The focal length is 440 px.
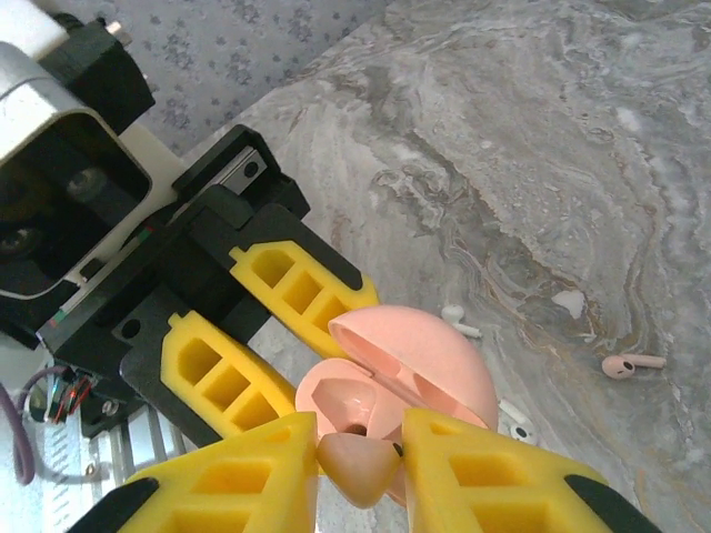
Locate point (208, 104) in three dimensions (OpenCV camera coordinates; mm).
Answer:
(-227, -248, 660)

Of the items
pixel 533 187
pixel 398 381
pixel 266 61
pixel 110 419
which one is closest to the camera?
pixel 398 381

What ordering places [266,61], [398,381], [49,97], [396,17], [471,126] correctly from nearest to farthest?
[49,97]
[398,381]
[471,126]
[396,17]
[266,61]

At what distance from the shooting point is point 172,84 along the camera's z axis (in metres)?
0.621

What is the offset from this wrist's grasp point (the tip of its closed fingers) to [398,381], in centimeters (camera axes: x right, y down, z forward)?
(0.9, -0.7, 1.3)

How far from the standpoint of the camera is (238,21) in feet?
2.014

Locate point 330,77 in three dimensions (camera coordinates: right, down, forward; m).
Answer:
(-0.036, -0.260, 0.592)

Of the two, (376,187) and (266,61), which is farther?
(266,61)

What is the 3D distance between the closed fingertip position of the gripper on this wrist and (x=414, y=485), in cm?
2.1

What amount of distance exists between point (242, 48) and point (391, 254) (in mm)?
456

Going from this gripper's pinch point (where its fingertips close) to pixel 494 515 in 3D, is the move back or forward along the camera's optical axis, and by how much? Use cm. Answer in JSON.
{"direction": "back", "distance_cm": 3.4}

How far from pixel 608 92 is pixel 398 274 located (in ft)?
0.816

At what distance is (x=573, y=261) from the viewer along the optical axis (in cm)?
30.4

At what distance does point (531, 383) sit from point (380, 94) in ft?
1.257

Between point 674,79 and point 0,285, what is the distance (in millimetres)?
464

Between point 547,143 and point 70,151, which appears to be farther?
point 547,143

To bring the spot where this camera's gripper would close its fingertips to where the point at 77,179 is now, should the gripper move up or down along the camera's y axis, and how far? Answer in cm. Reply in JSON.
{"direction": "up", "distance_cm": 5.4}

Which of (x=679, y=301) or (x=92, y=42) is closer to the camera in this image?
(x=92, y=42)

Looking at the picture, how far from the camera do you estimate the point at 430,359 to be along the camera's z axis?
0.096m

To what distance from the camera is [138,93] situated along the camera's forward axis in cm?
10.2

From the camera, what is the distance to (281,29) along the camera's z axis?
25.47 inches

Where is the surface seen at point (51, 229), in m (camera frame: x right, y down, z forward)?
(-0.067, -0.008, 0.094)

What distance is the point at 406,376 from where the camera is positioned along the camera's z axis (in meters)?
0.102

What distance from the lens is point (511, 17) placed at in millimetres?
506

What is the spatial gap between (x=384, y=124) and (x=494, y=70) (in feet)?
0.423

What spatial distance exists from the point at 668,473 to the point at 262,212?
240mm

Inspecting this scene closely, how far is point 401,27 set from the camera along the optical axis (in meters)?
0.594
